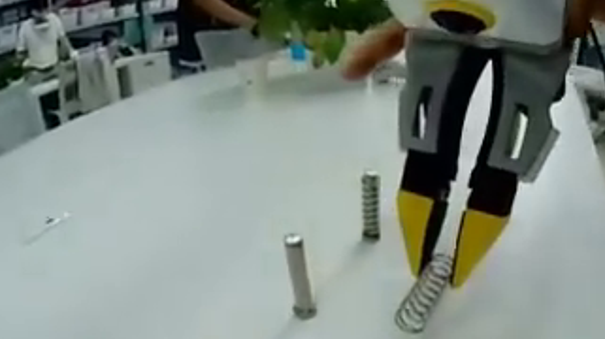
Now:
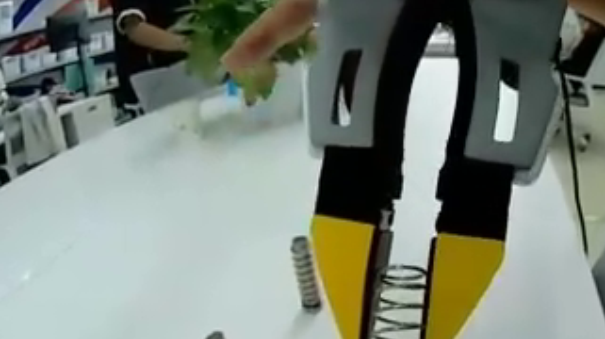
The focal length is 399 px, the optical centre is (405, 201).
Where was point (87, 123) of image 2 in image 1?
[143, 77]
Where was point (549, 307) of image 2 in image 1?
[579, 266]
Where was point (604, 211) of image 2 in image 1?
out of view
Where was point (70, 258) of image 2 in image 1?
[136, 186]
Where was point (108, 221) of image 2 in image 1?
[175, 157]
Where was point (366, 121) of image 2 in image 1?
moved
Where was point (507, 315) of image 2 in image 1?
[542, 266]
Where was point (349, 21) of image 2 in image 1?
moved
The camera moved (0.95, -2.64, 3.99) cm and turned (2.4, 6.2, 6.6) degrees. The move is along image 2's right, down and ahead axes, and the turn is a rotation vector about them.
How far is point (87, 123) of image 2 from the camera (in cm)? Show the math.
In image 1: (143, 77)
Lens distortion: too large to triangulate
Estimated depth: about 212.0 cm
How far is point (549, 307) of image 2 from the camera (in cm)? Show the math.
In image 1: (579, 266)
Lens distortion: too large to triangulate
Estimated depth: about 26.5 cm
